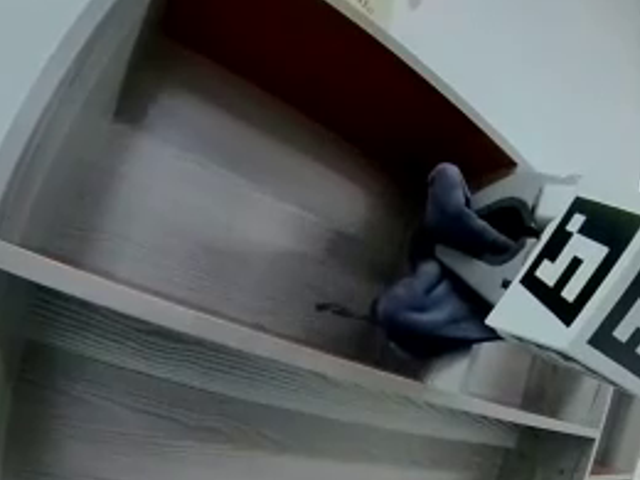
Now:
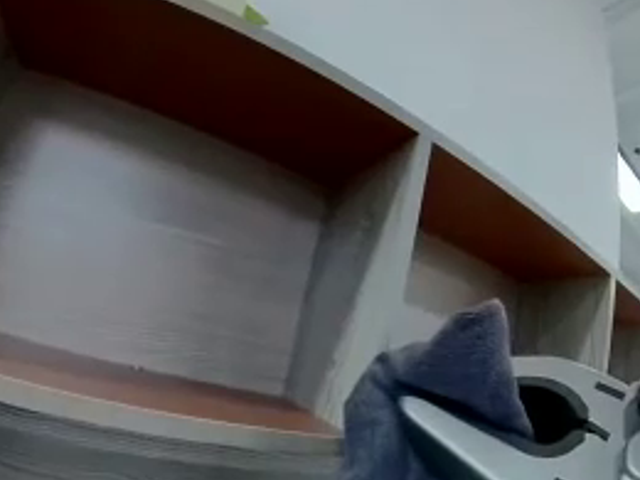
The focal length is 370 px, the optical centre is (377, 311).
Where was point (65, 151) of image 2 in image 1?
[196, 121]
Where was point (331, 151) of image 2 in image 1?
[426, 157]
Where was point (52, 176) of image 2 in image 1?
[184, 142]
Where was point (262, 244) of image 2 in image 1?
[352, 226]
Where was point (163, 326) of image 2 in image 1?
[268, 286]
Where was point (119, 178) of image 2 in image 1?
[241, 152]
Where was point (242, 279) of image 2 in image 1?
[334, 254]
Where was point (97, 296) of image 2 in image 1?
[214, 254]
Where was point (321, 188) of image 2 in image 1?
[395, 179]
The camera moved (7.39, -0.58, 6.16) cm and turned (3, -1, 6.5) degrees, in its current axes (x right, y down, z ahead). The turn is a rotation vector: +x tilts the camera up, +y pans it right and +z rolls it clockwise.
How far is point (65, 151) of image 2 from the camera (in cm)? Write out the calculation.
Match in image 1: (196, 121)
Lens distortion: too large to triangulate
Depth by eye ≈ 22.4 cm
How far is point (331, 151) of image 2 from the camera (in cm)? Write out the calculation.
Match in image 1: (426, 157)
Lens distortion: too large to triangulate
Depth by eye ≈ 28.3 cm
